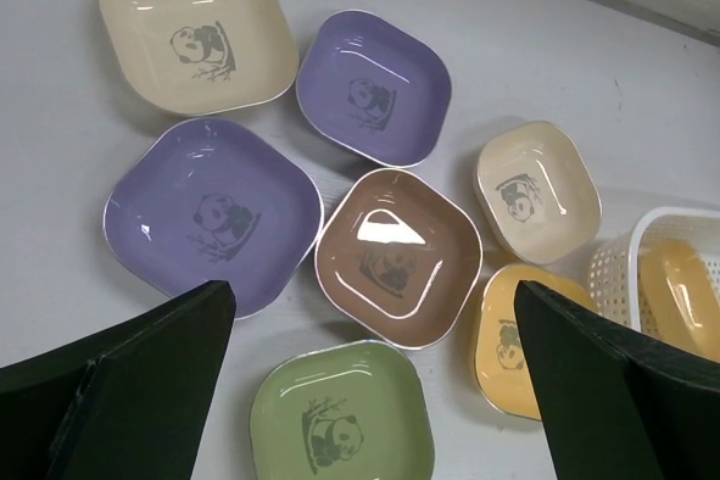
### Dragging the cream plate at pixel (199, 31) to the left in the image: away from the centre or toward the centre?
away from the centre

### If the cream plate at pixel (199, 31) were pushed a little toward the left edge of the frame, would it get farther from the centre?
yes

